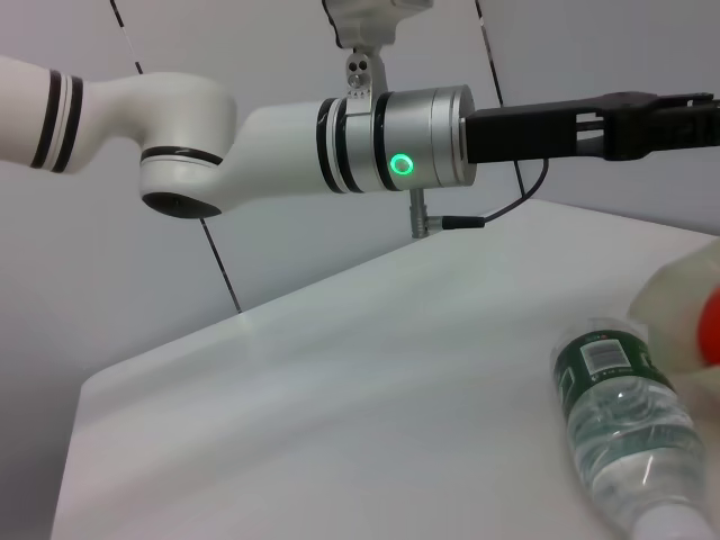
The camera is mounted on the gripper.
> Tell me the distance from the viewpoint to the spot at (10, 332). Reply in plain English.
The spot at (10, 332) has a depth from the camera of 0.772 metres.
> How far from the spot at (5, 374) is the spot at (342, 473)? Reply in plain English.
Between the spot at (342, 473) and the spot at (5, 374), the distance is 0.516 metres.
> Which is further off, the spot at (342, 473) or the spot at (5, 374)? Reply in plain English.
Checking the spot at (342, 473) against the spot at (5, 374), the farther from the camera turns out to be the spot at (5, 374).
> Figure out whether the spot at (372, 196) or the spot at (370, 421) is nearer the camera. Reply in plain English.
Of the spot at (370, 421) and the spot at (372, 196), the camera is closer to the spot at (370, 421).
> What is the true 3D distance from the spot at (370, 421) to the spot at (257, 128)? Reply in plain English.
The spot at (370, 421) and the spot at (257, 128) sit about 0.224 metres from each other.
